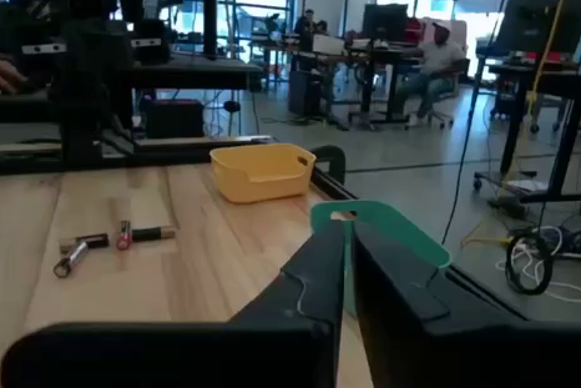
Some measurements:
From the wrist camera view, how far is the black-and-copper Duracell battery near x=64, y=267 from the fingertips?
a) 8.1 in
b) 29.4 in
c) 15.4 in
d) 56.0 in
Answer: c)
